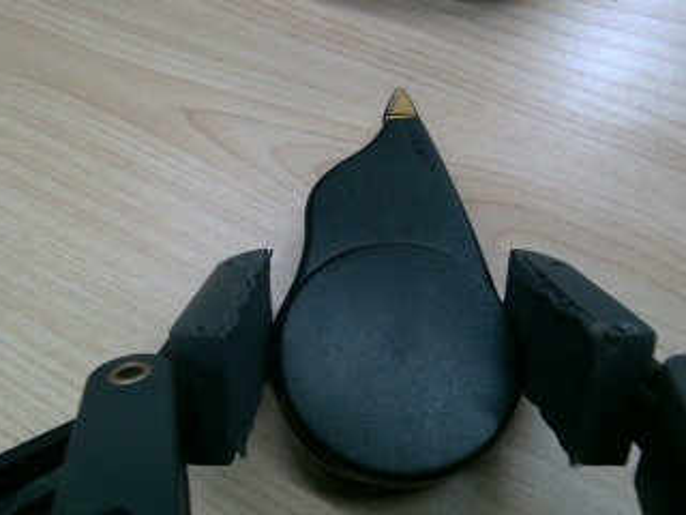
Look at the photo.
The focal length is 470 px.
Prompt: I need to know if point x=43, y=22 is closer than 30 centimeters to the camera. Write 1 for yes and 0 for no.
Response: 1

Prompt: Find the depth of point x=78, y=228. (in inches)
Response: 4.9 inches.

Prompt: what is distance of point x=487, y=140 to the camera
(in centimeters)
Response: 13.7 centimeters.

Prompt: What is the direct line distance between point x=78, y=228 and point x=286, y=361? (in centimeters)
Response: 8.0 centimeters.

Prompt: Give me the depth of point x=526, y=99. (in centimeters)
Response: 14.5 centimeters.

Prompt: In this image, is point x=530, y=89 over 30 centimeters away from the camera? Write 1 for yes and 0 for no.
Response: 0

